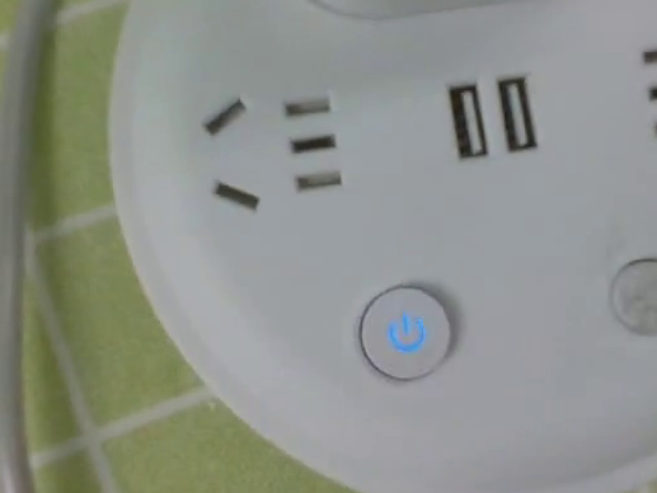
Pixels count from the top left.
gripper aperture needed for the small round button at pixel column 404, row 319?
From the image, the width of the small round button at pixel column 404, row 319 is estimated at 16 mm.
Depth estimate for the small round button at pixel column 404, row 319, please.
Seen from the camera, the small round button at pixel column 404, row 319 lies at a depth of 198 mm.
